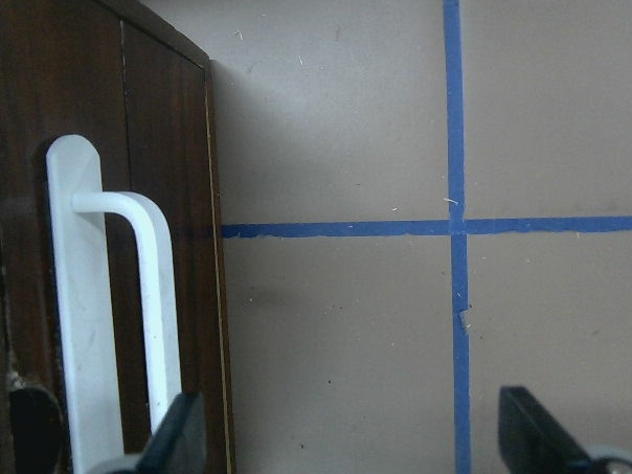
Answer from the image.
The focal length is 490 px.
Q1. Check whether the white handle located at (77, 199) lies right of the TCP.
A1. no

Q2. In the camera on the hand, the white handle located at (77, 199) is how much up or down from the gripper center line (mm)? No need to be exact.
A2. 65 up

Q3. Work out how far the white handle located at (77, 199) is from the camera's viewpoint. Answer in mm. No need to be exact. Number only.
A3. 172

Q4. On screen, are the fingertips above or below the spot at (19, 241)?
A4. below

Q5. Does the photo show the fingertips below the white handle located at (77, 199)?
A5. yes

